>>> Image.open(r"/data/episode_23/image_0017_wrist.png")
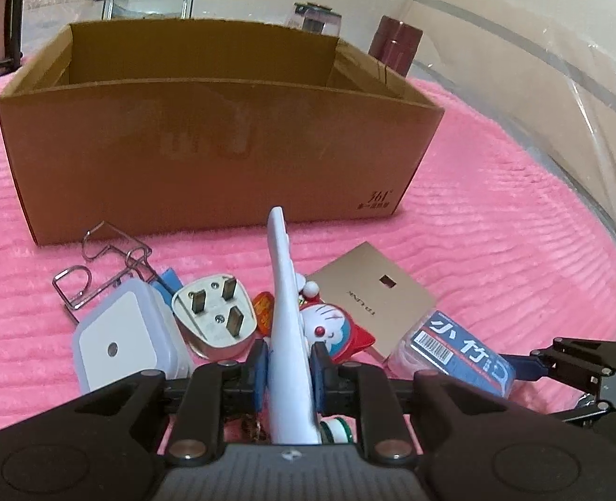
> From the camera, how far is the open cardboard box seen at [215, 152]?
Roughly 22.5 cm.
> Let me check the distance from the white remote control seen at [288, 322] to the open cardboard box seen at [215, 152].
Roughly 13.7 cm.
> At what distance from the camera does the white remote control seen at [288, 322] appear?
Roughly 14.2 cm.
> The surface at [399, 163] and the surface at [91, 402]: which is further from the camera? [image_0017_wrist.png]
The surface at [399, 163].
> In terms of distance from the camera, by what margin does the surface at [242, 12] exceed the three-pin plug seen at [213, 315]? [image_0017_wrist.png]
Roughly 96.8 cm.
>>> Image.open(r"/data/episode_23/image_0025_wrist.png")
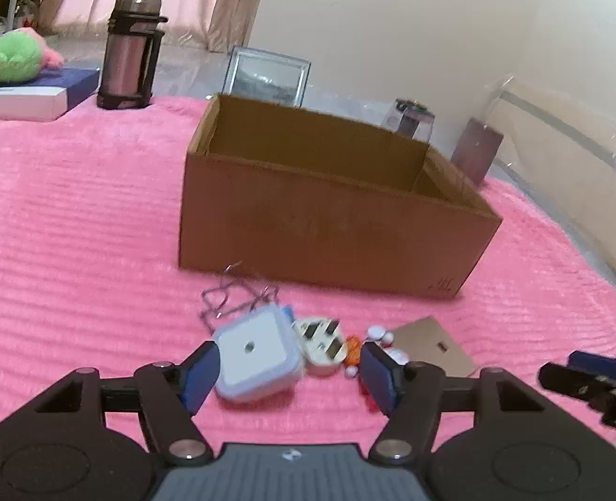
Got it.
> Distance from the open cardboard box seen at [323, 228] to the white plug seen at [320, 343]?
Roughly 10.7 cm.
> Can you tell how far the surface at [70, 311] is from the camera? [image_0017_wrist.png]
Roughly 19.0 cm.
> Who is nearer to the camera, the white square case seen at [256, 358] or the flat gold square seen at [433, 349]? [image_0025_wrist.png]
The white square case.
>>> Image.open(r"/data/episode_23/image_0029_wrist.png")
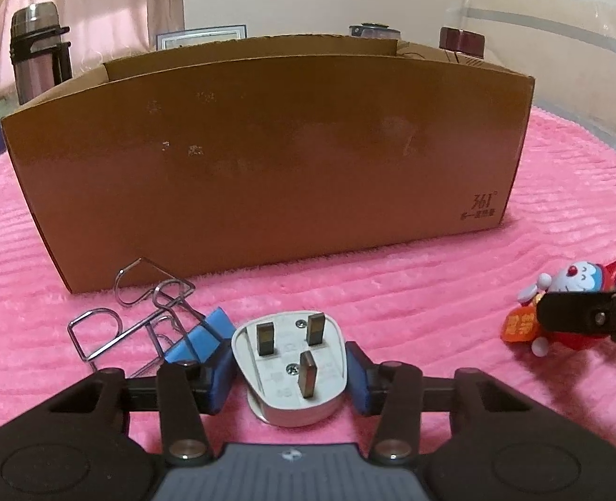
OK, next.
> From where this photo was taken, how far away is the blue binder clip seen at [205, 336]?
Roughly 15.9 cm.
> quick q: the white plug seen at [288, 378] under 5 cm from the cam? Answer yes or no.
No.
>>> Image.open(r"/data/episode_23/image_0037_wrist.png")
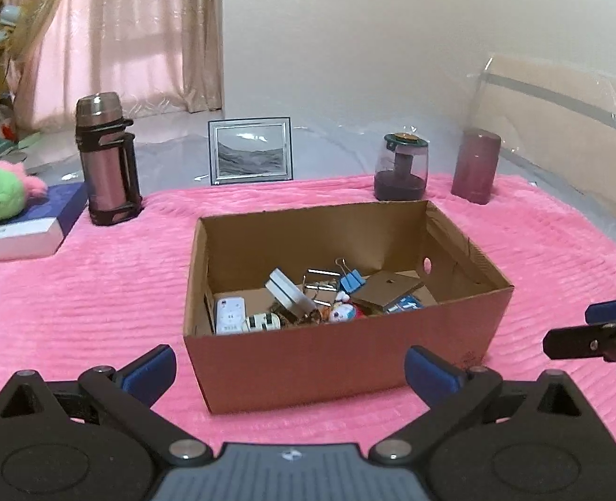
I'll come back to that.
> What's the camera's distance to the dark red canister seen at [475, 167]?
Roughly 81.8 cm.
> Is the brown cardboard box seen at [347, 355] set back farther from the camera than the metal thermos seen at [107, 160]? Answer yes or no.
No.
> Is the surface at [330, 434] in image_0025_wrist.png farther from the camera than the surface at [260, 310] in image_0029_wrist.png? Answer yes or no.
Yes.
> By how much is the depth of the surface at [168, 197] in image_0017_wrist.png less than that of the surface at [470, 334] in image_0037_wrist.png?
11.4 cm.
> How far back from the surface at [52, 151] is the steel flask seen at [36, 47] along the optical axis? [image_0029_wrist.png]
Roughly 27.7 cm.
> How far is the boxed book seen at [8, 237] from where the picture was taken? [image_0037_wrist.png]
Roughly 52.9 cm.
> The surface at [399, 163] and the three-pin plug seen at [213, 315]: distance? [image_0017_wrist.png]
Roughly 20.9 cm.
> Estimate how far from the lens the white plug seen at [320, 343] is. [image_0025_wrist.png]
Roughly 29.0 cm.
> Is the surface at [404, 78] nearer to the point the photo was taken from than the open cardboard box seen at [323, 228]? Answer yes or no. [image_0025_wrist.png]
No.
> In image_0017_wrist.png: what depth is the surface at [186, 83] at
Roughly 17.9 cm.
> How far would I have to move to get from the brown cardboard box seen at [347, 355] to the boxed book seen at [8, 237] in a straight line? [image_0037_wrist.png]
Roughly 69.7 cm.
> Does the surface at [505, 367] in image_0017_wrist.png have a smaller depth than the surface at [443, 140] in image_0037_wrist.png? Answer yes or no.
Yes.
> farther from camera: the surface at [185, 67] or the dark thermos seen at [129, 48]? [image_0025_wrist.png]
The surface at [185, 67].
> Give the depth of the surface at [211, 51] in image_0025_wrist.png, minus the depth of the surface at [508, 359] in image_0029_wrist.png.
163.2 cm.
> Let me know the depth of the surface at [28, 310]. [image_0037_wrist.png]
Roughly 43.6 cm.
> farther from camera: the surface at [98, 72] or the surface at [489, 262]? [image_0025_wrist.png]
The surface at [98, 72].
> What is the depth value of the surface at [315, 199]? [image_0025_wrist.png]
Roughly 30.8 cm.
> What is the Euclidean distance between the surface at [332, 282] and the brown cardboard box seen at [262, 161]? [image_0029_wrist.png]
Roughly 8.4 cm.
